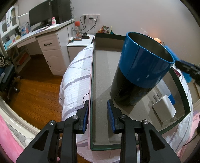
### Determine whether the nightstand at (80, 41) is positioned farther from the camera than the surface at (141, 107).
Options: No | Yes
Yes

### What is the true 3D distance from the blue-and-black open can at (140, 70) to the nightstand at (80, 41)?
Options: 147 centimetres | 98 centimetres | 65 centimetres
98 centimetres

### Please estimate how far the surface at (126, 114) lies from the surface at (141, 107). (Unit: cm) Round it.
4 centimetres.

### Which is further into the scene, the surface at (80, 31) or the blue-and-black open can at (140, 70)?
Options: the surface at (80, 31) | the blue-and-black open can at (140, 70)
the surface at (80, 31)

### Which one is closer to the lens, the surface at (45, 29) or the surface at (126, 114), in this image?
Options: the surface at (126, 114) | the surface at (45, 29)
the surface at (126, 114)

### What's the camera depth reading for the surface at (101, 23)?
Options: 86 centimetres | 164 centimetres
86 centimetres

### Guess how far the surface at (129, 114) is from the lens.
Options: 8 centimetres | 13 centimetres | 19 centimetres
13 centimetres

